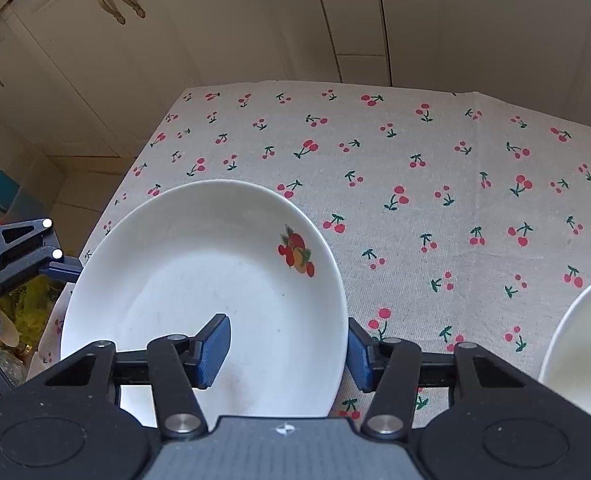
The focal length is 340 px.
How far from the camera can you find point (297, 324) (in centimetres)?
15.6

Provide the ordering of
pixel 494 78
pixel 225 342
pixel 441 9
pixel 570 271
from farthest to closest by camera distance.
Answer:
pixel 494 78
pixel 441 9
pixel 570 271
pixel 225 342

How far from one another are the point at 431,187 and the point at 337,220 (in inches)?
2.46

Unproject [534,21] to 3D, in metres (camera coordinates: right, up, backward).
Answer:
(0.321, 0.290, -0.303)

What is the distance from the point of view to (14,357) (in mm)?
738

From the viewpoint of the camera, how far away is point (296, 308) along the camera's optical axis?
15.9 centimetres

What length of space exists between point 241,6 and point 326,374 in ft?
1.79

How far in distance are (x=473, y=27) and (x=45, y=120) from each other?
4.352 feet

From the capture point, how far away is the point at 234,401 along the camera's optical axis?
15.4cm

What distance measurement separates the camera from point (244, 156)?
25.1 centimetres

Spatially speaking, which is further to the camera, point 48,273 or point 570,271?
point 48,273

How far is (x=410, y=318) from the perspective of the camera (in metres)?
0.17

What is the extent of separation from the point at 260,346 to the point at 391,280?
0.252 feet

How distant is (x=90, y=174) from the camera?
49.51 inches

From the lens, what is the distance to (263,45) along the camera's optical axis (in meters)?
0.52

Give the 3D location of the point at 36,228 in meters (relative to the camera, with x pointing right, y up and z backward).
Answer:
(-0.190, 0.009, -0.200)

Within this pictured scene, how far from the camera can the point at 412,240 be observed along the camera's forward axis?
0.611 ft

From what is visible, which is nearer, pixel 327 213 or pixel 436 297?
pixel 436 297

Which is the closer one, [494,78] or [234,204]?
[234,204]

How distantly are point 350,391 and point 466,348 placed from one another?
0.257ft

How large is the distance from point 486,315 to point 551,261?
0.175ft

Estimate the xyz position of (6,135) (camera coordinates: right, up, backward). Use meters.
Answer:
(-1.365, 0.507, -1.142)

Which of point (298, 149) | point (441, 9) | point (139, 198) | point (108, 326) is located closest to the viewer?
point (108, 326)
